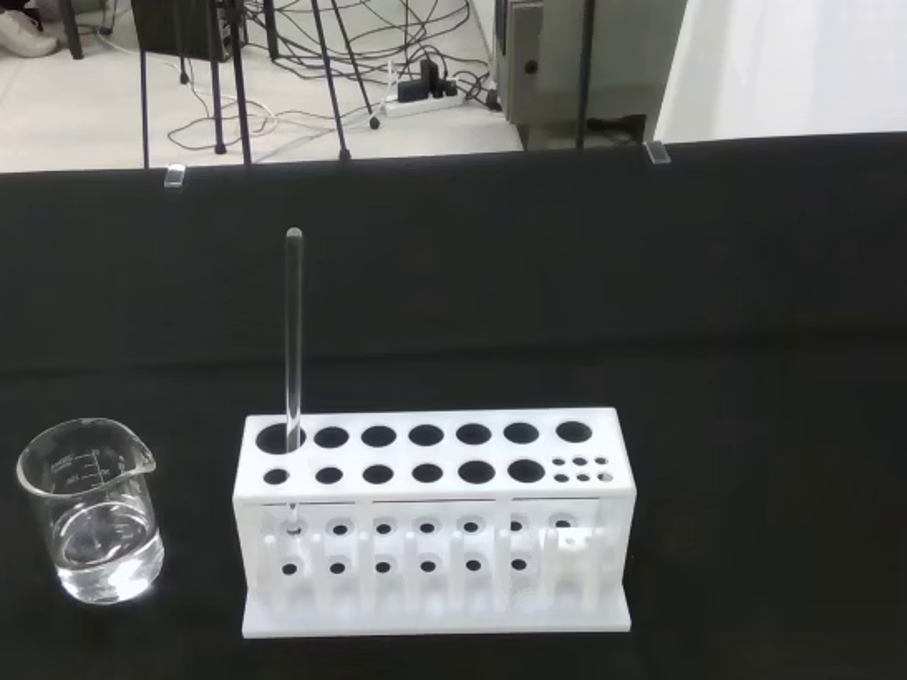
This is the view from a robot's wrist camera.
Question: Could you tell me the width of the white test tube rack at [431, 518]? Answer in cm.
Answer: roughly 13.2 cm

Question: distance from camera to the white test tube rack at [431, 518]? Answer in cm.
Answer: roughly 58.3 cm

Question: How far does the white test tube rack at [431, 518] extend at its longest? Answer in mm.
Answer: roughly 227 mm

